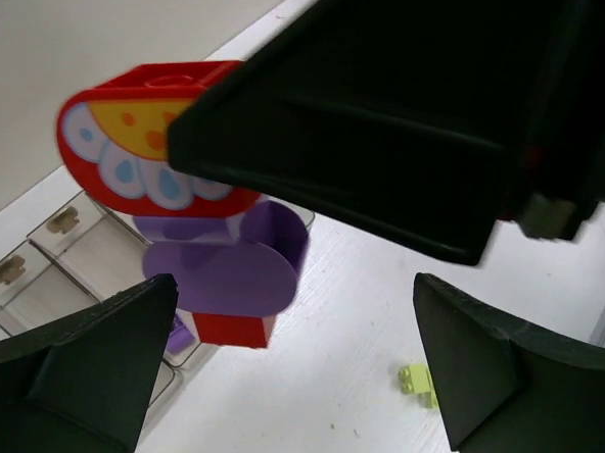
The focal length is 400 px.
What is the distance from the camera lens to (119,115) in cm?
10.6

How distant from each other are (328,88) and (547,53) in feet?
0.133

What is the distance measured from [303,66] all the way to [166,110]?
0.040m

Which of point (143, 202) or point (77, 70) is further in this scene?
point (77, 70)

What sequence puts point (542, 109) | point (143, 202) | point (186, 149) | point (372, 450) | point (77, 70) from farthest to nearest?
point (77, 70) > point (372, 450) > point (143, 202) > point (186, 149) > point (542, 109)

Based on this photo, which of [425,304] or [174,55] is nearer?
[425,304]

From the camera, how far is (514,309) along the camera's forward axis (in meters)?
0.525

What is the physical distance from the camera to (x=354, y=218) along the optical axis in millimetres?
88

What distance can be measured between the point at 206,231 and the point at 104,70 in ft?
1.570

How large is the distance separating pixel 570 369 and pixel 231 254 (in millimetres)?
105

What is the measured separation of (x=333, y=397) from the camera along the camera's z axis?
1.508 ft

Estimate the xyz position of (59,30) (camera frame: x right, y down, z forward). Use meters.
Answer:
(-0.254, -0.205, 0.423)

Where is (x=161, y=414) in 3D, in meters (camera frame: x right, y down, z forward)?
(-0.156, 0.209, 0.435)

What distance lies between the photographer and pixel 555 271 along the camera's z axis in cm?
55.4

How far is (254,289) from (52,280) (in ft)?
1.447

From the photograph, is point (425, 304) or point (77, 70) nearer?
point (425, 304)

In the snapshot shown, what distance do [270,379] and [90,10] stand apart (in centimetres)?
45.5

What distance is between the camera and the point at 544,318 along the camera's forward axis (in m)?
0.523

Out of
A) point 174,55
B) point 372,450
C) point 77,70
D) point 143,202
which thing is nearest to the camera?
point 143,202

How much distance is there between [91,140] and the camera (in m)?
0.112

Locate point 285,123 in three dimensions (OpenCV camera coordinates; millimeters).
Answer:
(-4, -23, 91)

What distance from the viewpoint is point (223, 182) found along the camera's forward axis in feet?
0.330

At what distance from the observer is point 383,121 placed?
8.2cm
